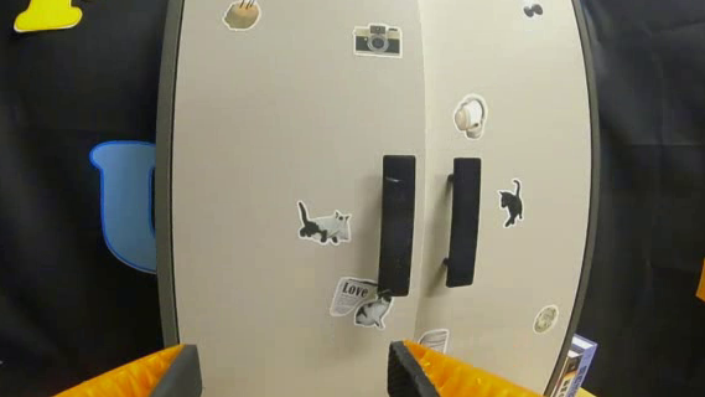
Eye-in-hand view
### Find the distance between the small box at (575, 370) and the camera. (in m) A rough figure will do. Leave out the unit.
0.57

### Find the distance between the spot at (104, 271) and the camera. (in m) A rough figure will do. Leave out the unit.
0.75

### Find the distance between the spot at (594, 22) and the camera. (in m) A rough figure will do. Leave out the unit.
1.01

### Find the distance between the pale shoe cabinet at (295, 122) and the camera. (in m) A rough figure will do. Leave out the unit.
0.39

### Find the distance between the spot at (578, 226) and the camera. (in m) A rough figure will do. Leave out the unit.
0.48

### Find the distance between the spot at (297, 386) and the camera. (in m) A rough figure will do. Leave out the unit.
0.42

